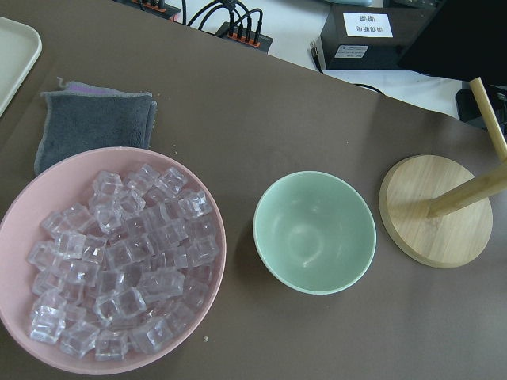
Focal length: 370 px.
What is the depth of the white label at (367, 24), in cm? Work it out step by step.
Actual size ≈ 8.2 cm
Edges: (345, 24), (391, 26)
Size in pixels = √((391 - 345)² + (26 - 24)²) = 46 px
Depth = focal length · actual size / size in pixels = 370 · 8.2 / 46 = 66.0 cm
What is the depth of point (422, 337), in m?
0.42
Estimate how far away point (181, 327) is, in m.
0.31
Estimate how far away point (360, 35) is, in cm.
60.8
